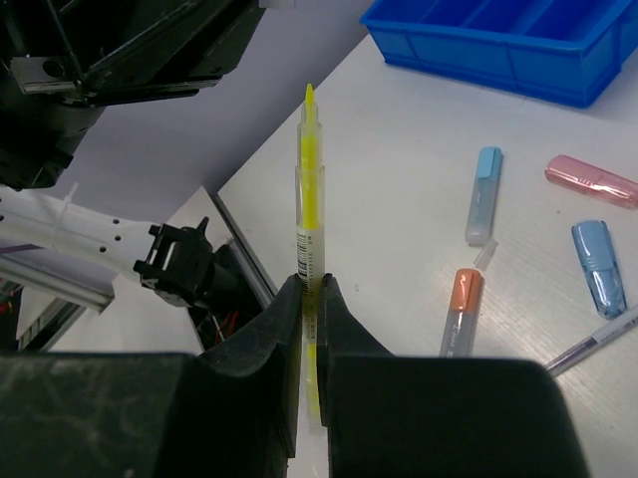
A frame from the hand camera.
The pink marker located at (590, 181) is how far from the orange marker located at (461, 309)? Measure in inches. 6.6 in.
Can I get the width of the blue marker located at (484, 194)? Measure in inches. 1.0 in.
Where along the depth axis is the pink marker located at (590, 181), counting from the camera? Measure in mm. 359 mm.
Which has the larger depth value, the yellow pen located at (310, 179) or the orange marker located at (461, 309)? The orange marker.
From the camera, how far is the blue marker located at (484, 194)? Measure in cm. 41.4 cm.
